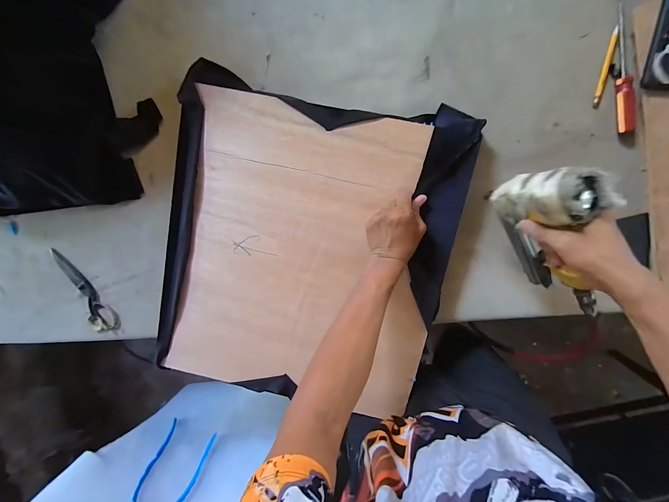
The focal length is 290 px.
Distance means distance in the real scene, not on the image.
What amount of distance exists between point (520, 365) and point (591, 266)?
1.248 metres

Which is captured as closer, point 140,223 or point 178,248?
point 178,248

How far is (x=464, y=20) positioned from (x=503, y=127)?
0.192m

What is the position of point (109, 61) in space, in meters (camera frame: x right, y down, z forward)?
(-0.443, -0.373, 0.566)

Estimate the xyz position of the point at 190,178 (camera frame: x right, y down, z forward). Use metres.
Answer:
(-0.266, -0.135, 0.531)

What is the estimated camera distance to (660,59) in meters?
0.439

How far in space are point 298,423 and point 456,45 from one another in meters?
0.630

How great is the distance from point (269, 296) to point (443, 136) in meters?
0.424

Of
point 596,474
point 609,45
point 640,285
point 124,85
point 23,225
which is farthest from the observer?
point 596,474

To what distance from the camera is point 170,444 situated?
3.839 ft

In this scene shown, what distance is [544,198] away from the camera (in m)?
0.333

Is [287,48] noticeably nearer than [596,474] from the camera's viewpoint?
Yes

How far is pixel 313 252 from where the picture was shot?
0.535m

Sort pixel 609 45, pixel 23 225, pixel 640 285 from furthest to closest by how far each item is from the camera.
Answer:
pixel 23 225 > pixel 609 45 > pixel 640 285

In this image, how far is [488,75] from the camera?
50.6 cm

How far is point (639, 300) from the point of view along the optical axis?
308 mm

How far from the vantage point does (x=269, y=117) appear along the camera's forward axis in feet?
1.650

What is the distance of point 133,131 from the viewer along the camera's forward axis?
0.589 metres

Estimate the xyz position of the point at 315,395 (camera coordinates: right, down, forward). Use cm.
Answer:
(-2.3, 17.3, 34.2)

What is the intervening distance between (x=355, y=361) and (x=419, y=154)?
34.4 cm

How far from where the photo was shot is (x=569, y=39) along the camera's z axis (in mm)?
477

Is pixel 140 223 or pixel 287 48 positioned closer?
pixel 287 48

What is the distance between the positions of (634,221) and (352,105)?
54.1 cm
